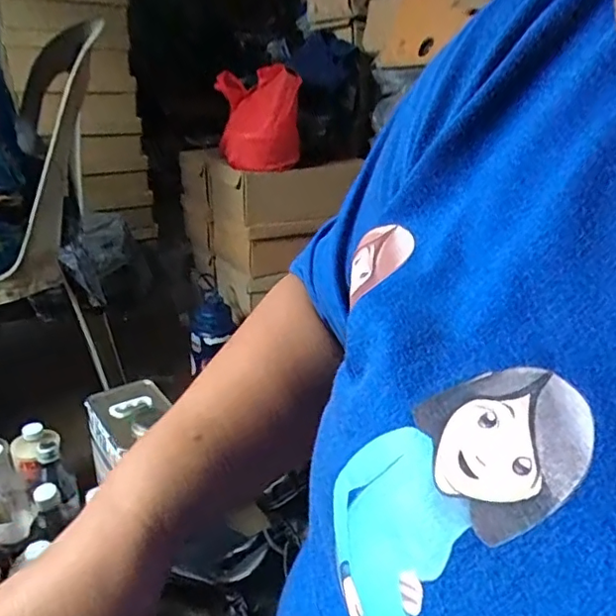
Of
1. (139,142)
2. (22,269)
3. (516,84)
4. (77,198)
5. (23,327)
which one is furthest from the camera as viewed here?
(139,142)

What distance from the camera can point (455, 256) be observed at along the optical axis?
194mm

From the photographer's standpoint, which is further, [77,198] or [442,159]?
[77,198]

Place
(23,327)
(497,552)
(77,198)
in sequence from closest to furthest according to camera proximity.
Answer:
(497,552), (77,198), (23,327)

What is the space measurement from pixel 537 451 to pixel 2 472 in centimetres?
90.8

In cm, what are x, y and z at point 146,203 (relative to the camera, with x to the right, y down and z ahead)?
(-56.6, -36.5, 199.8)

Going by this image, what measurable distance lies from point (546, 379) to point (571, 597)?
0.176ft

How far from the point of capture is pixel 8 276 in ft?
2.854

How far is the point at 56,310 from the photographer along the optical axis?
149.3 centimetres

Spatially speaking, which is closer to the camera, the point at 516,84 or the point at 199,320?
the point at 516,84

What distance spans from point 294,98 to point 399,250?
36.47 inches

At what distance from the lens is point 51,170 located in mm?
896

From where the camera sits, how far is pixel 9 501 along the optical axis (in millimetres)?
859

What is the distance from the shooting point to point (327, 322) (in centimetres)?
33.2

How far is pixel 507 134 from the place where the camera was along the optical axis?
193mm

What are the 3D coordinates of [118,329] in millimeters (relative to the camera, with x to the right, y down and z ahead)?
(-525, 59, 1583)

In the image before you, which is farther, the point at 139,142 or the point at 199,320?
the point at 139,142

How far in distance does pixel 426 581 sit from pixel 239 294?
107.8cm

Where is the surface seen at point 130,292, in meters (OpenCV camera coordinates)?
(-0.479, -0.041, 1.539)

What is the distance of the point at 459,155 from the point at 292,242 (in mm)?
984

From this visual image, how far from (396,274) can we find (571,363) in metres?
0.068

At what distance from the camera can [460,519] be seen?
5.62 inches

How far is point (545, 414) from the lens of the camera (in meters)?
0.150
